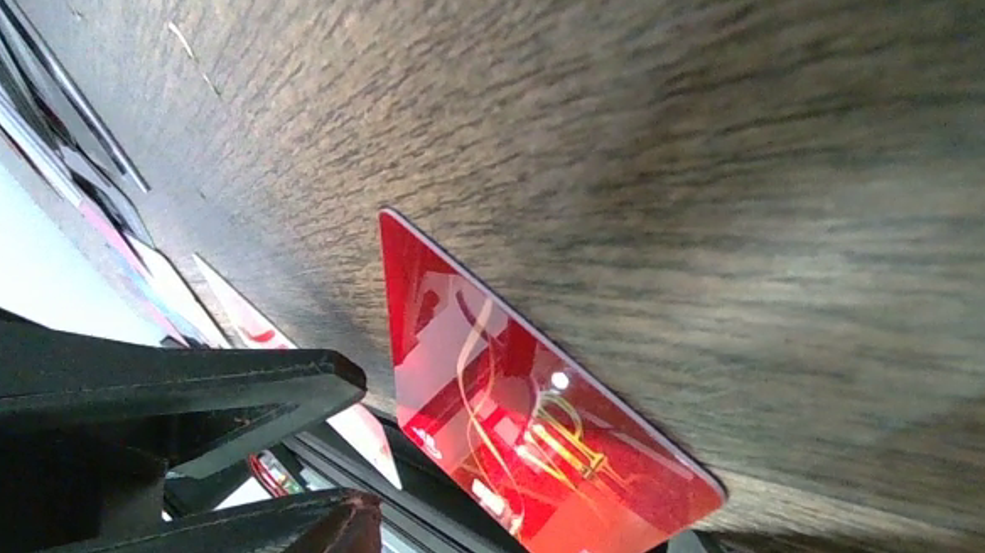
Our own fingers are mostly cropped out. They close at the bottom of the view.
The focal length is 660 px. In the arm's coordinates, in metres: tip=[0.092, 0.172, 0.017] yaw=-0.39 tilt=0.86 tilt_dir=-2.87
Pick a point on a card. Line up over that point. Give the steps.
Card: at (582, 481)
Spot straight below the gripper: (570, 491)
Offset right in the image ~ 0.002 m
Offset up in the image ~ 0.005 m
Image right, in the arm's axes = (cos(yaw), sin(yaw)) = (cos(-0.39), sin(-0.39)) = (0.925, -0.380)
Image up, in the arm's axes = (-sin(yaw), cos(yaw)) = (0.380, 0.925)
Move = offset right * image right + offset up * image up = 0.002 * (0.925, -0.380) + 0.005 * (0.380, 0.925) = (0.004, 0.004) m
Goal = tip + move = (0.092, 0.172) + (0.004, 0.004) = (0.096, 0.176) m
Length of the move = sqrt(0.004**2 + 0.004**2) = 0.006 m
Already lined up (within 0.02 m)? 0.006 < 0.02, so yes
